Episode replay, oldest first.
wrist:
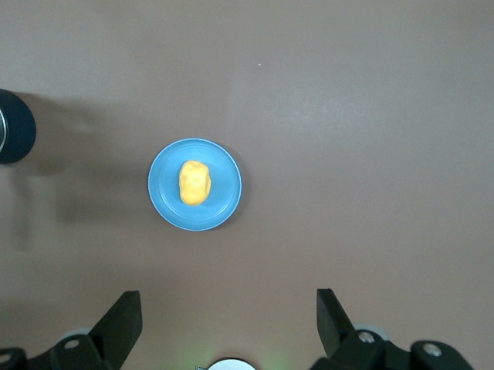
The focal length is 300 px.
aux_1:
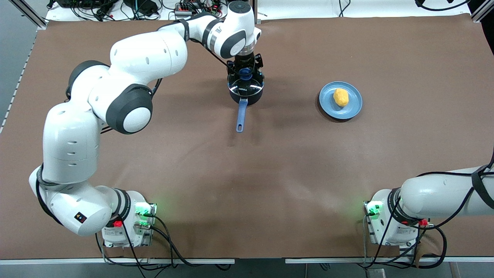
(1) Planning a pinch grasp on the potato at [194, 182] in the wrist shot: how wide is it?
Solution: That'd be about 63 mm.
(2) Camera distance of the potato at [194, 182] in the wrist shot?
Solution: The camera is 593 mm from the potato at [194, 182] in the wrist shot.
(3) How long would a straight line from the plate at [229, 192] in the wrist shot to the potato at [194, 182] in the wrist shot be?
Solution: Straight line: 84 mm.
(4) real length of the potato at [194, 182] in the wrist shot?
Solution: It measures roughly 91 mm.
